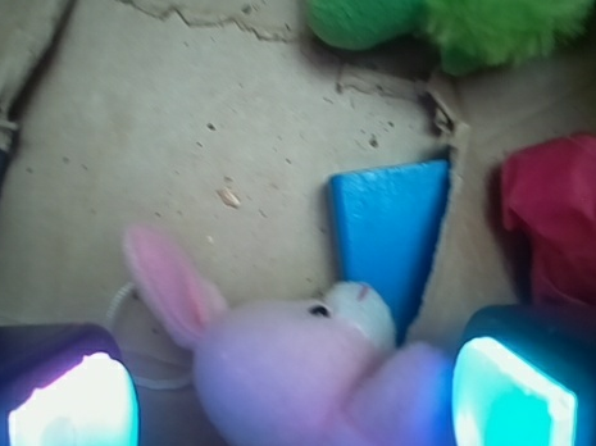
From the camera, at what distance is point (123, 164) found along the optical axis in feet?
0.36

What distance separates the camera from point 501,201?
11.3cm

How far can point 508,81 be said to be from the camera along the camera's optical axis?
11.5 cm

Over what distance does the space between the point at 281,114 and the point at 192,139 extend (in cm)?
2.5

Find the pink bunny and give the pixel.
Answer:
[305,387]

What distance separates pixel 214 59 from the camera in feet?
0.37

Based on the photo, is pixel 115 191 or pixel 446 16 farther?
pixel 115 191

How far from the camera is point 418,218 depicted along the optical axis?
0.10 m

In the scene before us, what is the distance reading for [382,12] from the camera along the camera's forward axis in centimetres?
9.1

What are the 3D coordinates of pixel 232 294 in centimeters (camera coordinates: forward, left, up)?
(11.3, 1.7, -1.9)

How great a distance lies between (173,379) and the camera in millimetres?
107

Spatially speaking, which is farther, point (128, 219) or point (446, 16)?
point (128, 219)

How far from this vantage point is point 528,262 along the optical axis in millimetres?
113

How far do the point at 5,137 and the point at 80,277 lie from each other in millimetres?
40

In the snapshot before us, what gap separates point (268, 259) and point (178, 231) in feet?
0.08

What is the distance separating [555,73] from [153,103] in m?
0.11

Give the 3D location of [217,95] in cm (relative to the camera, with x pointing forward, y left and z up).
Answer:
(11.2, 2.2, 3.4)
